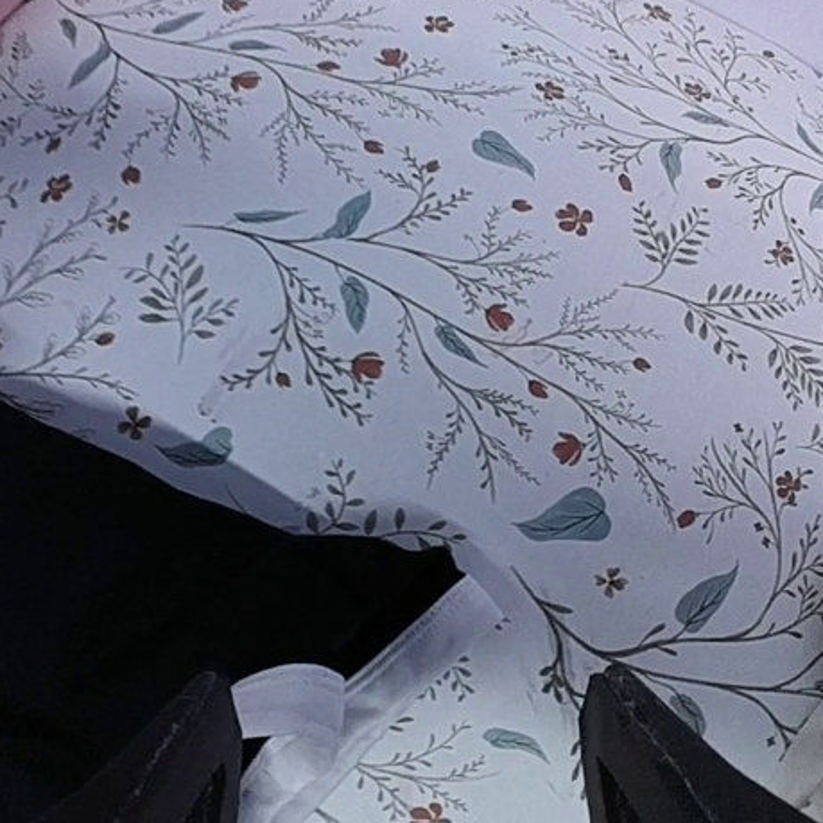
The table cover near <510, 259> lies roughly 18.2cm from the fingertips.
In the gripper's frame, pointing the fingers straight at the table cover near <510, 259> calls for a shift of 4.2cm to the right and 3.3cm up.
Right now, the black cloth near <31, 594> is 15.4cm from the gripper tips.
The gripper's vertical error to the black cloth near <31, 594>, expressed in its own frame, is 5.2cm down.
